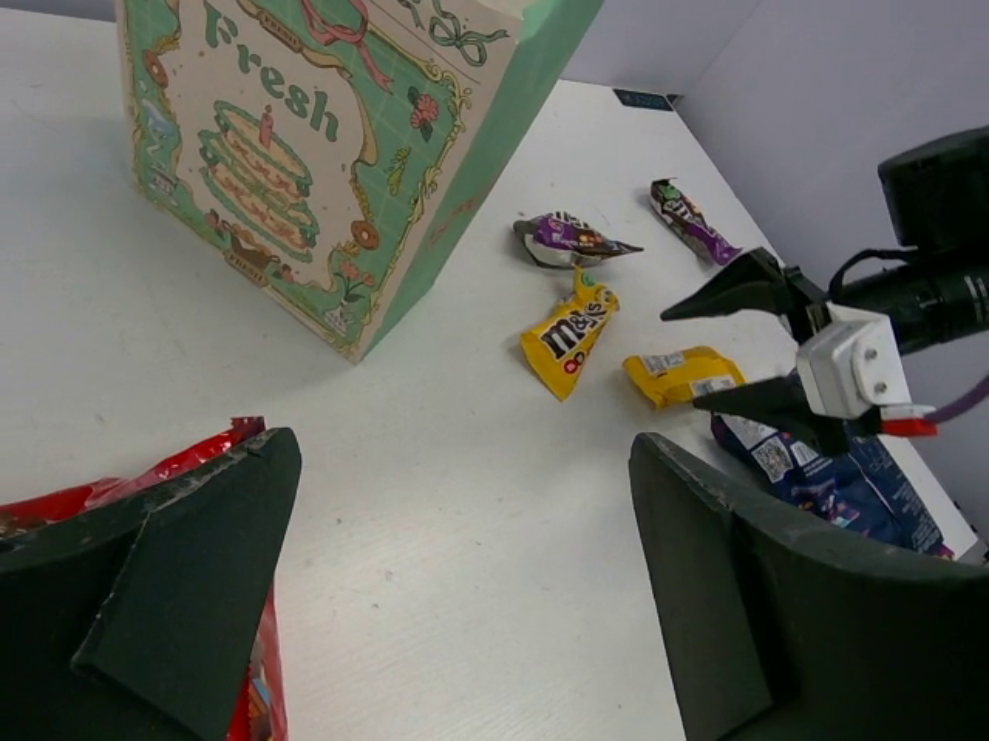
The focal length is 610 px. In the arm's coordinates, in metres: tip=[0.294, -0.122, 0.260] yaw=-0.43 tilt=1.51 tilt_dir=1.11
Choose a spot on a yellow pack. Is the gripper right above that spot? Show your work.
Yellow pack: at (558, 346)
Going straight down, the gripper lands at: (284, 639)
Gap right in the image: about 0.169 m
Gap up in the image: about 0.236 m
Image right, in the arm's axes = (cos(yaw), sin(yaw)) = (cos(-0.43), sin(-0.43)) = (0.909, -0.417)
Image up, in the arm's axes = (-sin(yaw), cos(yaw)) = (0.417, 0.909)
Move = gap right * image right + gap up * image up = 0.169 * (0.909, -0.417) + 0.236 * (0.417, 0.909) = (0.252, 0.144) m
New position = tip + move = (0.294, -0.122) + (0.252, 0.144) = (0.546, 0.022) m
Length of the move = sqrt(0.252^2 + 0.144^2) = 0.290 m
Lined up (within 0.02 m)? 0.290 >= 0.02, so no
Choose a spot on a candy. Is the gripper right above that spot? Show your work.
Candy: at (558, 240)
Going straight down, the gripper lands at: (284, 639)
Gap right in the image: about 0.166 m
Gap up in the image: about 0.345 m
Image right, in the arm's axes = (cos(yaw), sin(yaw)) = (cos(-0.43), sin(-0.43)) = (0.909, -0.417)
Image up, in the arm's axes = (-sin(yaw), cos(yaw)) = (0.417, 0.909)
Move = gap right * image right + gap up * image up = 0.166 * (0.909, -0.417) + 0.345 * (0.417, 0.909) = (0.295, 0.244) m
New position = tip + move = (0.294, -0.122) + (0.295, 0.244) = (0.589, 0.122) m
Length of the move = sqrt(0.295^2 + 0.244^2) = 0.383 m
Lined up (within 0.02 m)? 0.383 >= 0.02, so no
